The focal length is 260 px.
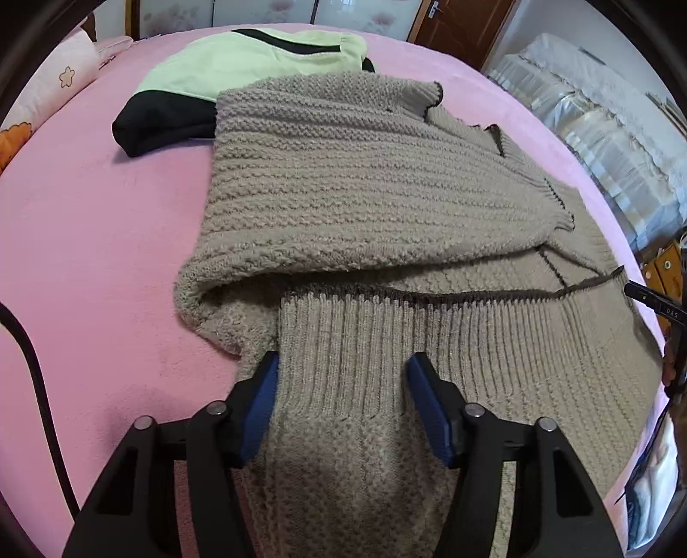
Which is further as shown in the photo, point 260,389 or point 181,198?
point 181,198

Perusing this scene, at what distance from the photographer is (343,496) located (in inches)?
3.10

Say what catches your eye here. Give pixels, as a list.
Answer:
- pink bedspread [107,236]

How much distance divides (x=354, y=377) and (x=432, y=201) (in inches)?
4.90

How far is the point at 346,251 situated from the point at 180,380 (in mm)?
98

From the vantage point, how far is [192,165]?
16.3 centimetres

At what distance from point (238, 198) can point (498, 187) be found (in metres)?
0.218

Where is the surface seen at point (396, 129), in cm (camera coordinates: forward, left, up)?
(18.7, -4.7, 13.4)

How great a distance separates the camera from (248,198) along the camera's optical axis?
13.6cm

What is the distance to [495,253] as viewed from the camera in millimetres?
157

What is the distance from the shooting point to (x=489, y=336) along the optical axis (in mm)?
129

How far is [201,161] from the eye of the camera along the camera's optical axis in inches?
6.53

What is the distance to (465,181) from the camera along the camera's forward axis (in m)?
0.185

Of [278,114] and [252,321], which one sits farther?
[278,114]

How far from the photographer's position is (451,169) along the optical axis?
187 mm

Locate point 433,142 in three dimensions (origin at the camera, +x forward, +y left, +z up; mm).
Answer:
(196, -81, 130)

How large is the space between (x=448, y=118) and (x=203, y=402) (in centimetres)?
35.3

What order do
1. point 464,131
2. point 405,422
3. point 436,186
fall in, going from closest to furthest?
point 405,422
point 436,186
point 464,131
